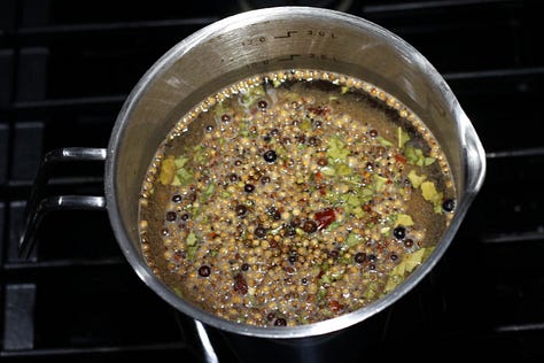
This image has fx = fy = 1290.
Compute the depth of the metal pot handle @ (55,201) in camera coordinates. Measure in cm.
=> 64.0 cm
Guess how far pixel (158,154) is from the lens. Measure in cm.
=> 71.7 cm
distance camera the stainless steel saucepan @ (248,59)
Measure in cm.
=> 71.3 cm
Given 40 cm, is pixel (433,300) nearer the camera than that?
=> nope
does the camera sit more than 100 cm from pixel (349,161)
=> nope
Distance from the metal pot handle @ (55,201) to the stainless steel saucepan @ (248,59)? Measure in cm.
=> 14.2 cm
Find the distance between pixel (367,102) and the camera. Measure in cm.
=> 72.1 cm
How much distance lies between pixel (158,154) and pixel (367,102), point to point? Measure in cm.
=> 12.0 cm
